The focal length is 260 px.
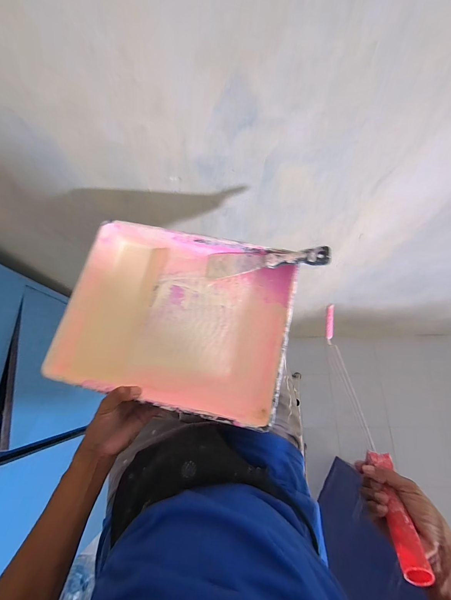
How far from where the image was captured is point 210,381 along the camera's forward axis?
40.2 cm

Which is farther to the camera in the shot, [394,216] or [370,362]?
[370,362]

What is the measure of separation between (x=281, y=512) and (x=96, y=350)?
362 mm

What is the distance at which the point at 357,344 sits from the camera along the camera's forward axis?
2081 millimetres

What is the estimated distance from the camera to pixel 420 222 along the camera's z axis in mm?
708

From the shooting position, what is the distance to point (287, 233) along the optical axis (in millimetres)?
723

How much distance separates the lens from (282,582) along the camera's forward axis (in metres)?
0.237

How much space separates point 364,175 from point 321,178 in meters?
0.086

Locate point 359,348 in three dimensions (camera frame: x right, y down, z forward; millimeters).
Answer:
(1084, 393, 2083)

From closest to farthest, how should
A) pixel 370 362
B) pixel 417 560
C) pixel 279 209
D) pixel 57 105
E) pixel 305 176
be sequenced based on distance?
1. pixel 417 560
2. pixel 57 105
3. pixel 305 176
4. pixel 279 209
5. pixel 370 362

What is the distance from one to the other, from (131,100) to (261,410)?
1.617ft

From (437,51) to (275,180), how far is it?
273 mm

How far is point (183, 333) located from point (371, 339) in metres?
1.991

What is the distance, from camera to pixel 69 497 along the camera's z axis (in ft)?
1.071

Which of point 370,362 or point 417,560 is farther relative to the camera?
point 370,362

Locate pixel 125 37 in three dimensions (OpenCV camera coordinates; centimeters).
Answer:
(-11.9, -31.3, 30.7)

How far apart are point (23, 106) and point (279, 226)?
55.2cm

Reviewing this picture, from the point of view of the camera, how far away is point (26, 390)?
31.77 inches

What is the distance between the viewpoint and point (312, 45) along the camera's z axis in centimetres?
31.1

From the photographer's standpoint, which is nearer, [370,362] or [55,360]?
[55,360]

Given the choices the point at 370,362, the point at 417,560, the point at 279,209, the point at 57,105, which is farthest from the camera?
the point at 370,362

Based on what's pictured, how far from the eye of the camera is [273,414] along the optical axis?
347 mm

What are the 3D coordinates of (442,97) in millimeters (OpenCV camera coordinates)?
(319, -298, 379)
